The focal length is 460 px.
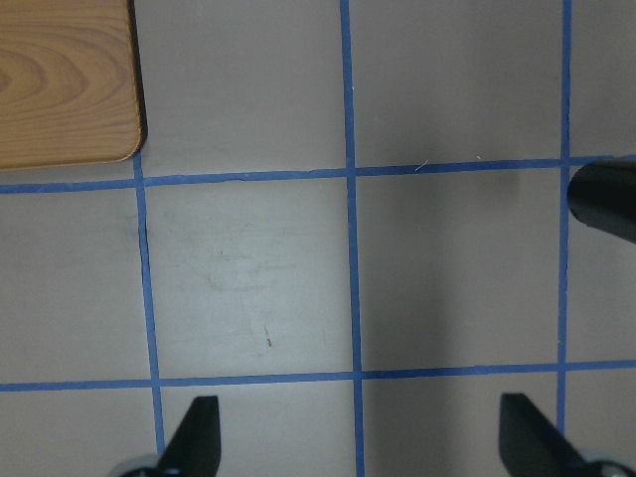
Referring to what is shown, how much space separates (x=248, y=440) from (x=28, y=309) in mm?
304

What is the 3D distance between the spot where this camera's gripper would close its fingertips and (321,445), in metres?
0.437

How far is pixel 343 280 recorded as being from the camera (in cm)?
53.2

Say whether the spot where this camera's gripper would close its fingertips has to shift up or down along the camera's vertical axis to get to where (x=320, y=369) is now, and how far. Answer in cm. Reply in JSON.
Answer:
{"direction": "down", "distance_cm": 9.6}

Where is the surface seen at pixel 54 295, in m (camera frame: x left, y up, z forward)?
(0.315, -0.068, 0.538)

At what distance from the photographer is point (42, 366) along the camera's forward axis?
547 mm

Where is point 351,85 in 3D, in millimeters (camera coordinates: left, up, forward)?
(-32, 168, 509)

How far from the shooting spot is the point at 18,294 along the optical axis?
0.538 m

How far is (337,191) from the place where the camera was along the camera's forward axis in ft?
1.709

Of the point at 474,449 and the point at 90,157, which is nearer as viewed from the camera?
the point at 90,157

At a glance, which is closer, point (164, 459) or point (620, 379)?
point (164, 459)

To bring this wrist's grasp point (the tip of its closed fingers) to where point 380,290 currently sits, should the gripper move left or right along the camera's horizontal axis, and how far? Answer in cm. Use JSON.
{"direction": "right", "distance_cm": 5.5}

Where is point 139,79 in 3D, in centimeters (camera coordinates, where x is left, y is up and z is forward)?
(20.3, 17.6, 51.1)

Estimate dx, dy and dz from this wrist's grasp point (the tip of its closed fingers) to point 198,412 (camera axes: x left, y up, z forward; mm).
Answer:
(48, 8, -28)

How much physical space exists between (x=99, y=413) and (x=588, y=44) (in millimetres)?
704

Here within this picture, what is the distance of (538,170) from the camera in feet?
1.692

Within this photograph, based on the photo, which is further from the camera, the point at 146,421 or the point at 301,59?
the point at 146,421

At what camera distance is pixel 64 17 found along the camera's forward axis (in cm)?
50.3

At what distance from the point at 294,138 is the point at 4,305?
15.52 inches

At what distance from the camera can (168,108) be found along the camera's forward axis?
0.514 meters

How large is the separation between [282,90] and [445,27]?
191 millimetres

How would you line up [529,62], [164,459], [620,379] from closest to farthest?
[164,459] → [529,62] → [620,379]

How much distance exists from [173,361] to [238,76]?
13.29 inches

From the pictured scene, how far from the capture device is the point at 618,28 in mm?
499

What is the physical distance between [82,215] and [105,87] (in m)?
0.146

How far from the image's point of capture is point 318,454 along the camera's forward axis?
0.554 meters

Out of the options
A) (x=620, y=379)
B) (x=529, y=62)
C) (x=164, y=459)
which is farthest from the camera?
(x=620, y=379)
